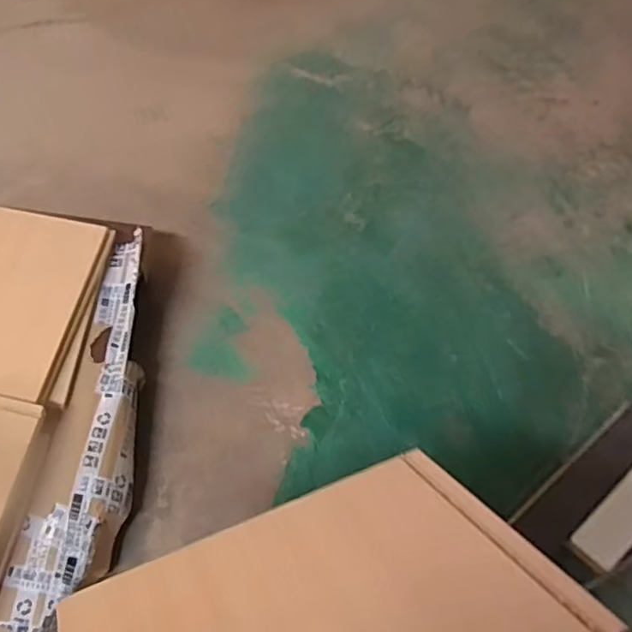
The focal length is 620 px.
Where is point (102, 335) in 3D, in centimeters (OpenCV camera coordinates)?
(-48.2, 4.0, 135.5)

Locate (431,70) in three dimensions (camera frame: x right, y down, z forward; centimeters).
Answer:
(33.4, -75.2, 222.3)

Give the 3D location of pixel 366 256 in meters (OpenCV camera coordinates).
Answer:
(0.117, -0.145, 1.721)

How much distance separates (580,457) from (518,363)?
0.249 m

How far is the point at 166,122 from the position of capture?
2.016m

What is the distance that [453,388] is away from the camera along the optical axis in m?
1.553

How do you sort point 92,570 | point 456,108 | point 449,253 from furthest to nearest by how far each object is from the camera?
point 456,108
point 449,253
point 92,570

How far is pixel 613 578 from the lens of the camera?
135.3 cm

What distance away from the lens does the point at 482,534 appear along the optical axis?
68.8 cm

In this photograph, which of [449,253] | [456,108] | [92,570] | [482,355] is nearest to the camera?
[92,570]

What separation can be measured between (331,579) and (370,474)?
0.176m

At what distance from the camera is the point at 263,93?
6.380 feet

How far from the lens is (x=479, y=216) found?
1.827 metres

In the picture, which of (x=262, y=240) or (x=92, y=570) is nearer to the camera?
(x=92, y=570)

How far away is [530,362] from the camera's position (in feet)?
5.168

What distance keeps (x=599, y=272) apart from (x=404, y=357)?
59.4 centimetres

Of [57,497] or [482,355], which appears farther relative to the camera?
[482,355]

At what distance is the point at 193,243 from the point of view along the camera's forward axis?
1682 millimetres

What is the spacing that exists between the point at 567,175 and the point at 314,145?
27.26 inches

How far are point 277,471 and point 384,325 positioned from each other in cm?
47.2

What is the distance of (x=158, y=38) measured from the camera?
2.204 m

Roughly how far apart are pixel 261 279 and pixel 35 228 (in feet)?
1.873
